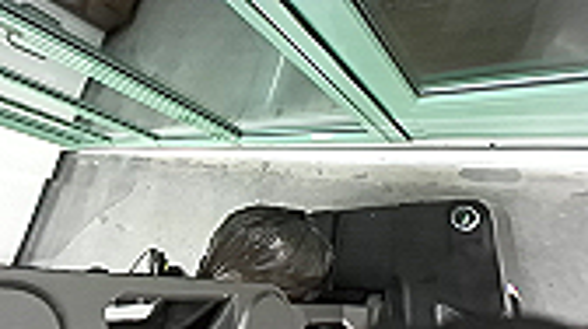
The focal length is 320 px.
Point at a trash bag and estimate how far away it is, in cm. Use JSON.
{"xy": [267, 246], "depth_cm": 62.8}
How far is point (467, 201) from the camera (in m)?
0.719
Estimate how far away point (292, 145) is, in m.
1.433
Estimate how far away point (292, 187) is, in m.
1.379
